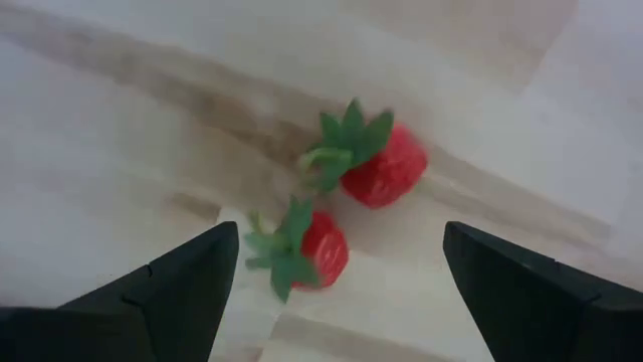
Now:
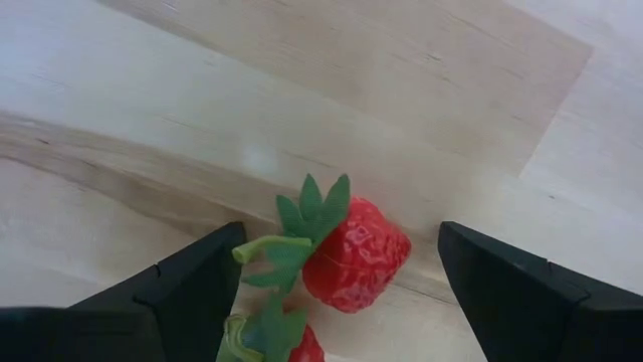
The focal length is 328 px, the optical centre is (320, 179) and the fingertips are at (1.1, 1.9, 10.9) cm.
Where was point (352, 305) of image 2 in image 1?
[376, 204]
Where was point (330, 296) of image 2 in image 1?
[361, 196]
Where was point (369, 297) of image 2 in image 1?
[391, 199]
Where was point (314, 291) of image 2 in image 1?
[349, 191]
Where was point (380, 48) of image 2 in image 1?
out of view
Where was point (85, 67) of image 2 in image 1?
out of view
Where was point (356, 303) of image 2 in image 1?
[380, 203]
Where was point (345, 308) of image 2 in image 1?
[371, 206]
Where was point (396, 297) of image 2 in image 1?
[412, 199]
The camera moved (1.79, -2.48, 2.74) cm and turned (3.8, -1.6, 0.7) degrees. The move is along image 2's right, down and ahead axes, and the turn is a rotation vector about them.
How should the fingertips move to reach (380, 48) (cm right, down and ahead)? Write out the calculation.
In image 1: out of view, so can't triangulate
Estimated depth ≈ 9.4 cm
Right of the camera = (x - centre x) * depth / focal length = (380 - 320) * 9.4 / 328 = 1.7 cm
Down from the camera = (y - centre y) * depth / focal length = (48 - 179) * 9.4 / 328 = -3.8 cm
Offset = (right, down, depth) - fingertips = (1.7, -3.8, 9.4) - (1.1, 1.9, 10.9) = (0.6, -5.7, -1.5) cm
Would the fingertips close on that exact spot? no
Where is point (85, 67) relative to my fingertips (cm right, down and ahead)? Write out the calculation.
In image 1: out of view, so can't triangulate
Estimated depth ≈ 9.3 cm
Right of the camera = (x - centre x) * depth / focal length = (85 - 320) * 9.3 / 328 = -6.7 cm
Down from the camera = (y - centre y) * depth / focal length = (67 - 179) * 9.3 / 328 = -3.2 cm
Offset = (right, down, depth) - fingertips = (-6.7, -3.2, 9.3) - (1.1, 1.9, 10.9) = (-7.8, -5.1, -1.6) cm
Would the fingertips close on that exact spot? no
